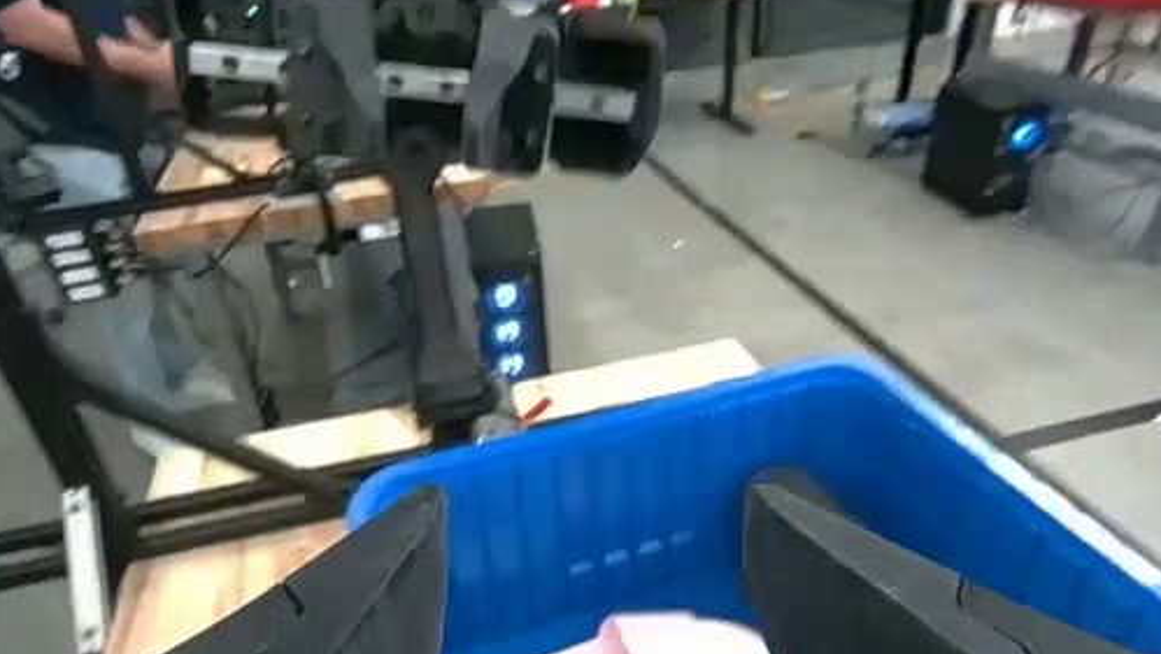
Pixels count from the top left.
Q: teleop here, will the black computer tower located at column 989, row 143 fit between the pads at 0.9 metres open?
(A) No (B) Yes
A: B
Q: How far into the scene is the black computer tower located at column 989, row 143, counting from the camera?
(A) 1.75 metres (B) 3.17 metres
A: B
